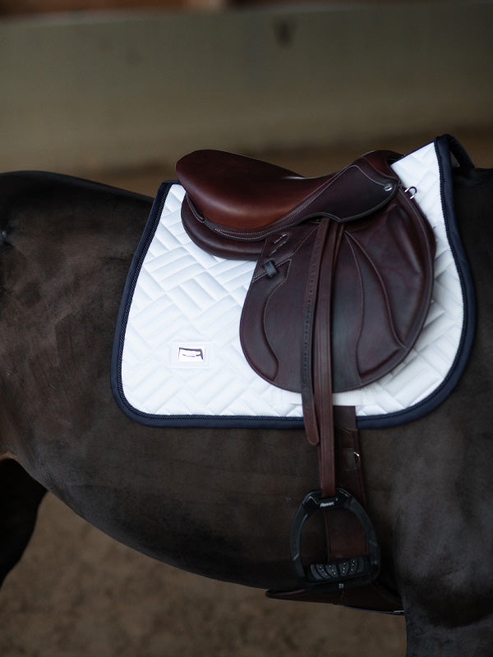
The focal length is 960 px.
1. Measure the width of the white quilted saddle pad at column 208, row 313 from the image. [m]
Side to side, the width of the white quilted saddle pad at column 208, row 313 is about 0.62 m.
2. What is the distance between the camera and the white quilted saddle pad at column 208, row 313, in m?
Looking through the camera, the white quilted saddle pad at column 208, row 313 is about 1.71 m away.
